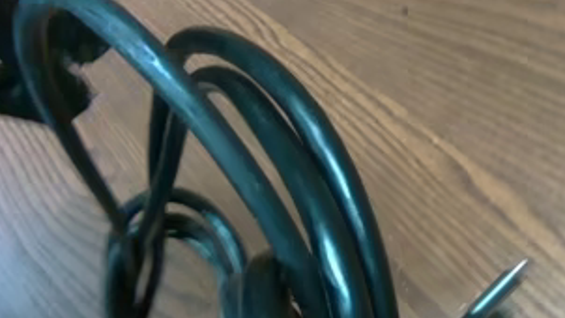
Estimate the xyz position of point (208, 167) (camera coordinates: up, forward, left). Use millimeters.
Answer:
(-6, 424, 47)

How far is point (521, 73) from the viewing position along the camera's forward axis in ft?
1.163

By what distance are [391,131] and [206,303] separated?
0.151 meters

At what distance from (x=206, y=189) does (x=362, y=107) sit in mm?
114

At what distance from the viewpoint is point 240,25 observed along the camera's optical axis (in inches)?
19.50

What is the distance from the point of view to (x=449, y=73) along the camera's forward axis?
0.379 metres

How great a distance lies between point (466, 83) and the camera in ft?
1.208

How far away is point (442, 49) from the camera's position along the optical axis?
39.3cm

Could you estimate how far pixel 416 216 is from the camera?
0.332m

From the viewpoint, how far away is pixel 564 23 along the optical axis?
1.185 feet

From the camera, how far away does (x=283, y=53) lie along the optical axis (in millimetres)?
456

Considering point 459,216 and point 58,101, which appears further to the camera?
point 459,216

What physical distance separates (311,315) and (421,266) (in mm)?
241

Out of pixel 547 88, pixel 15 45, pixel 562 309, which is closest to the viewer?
pixel 15 45

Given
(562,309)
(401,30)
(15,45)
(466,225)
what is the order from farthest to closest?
(401,30) > (466,225) > (562,309) > (15,45)

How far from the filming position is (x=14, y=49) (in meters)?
0.157

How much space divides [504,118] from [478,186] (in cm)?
4.7

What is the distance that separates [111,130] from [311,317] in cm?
42.7

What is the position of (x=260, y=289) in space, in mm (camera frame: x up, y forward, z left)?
(-17, 82, 3)

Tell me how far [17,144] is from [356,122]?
0.951 ft

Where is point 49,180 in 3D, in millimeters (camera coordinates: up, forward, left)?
(-18, 490, 168)

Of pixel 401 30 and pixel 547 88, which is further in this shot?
pixel 401 30
